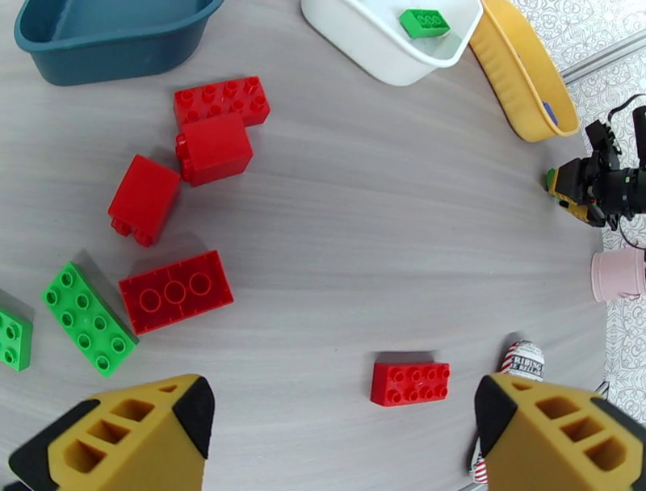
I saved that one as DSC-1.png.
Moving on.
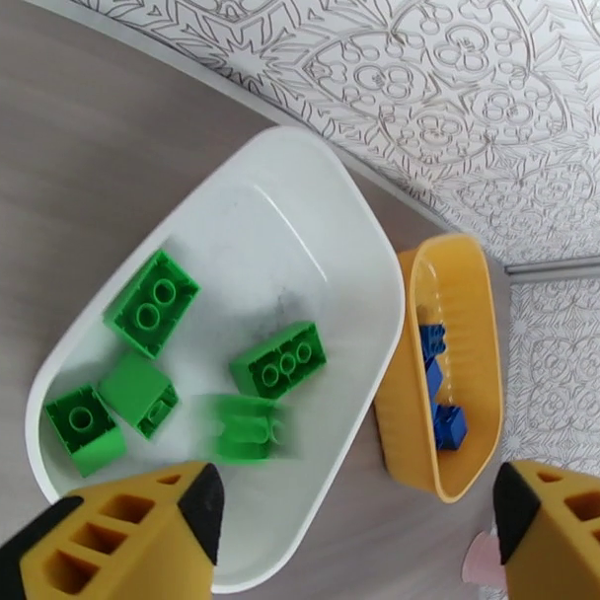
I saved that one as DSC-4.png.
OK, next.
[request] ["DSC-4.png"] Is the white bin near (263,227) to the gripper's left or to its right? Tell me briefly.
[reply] I'm going with left.
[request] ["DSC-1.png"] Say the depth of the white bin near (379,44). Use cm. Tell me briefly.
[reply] 24.4 cm or so.
